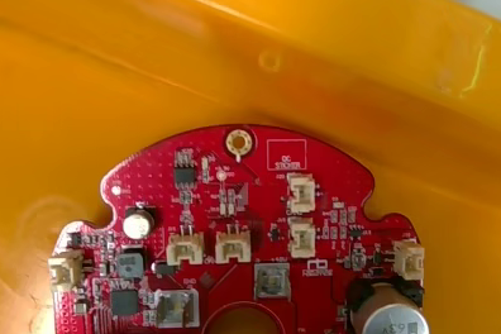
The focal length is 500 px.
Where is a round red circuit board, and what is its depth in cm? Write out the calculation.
Location: (237, 290)
Edges: (51, 283), (424, 317)
Apparent size = sqrt((424 - 51)^2 + (317 - 283)^2) = 375 px
Actual size: about 8.5 cm
Depth = focal length * actual size / apparent size = 500 * 8.5 / 375 = 11.3 cm
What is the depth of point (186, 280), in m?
0.12
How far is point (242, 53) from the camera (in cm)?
8.8
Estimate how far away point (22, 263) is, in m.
0.13
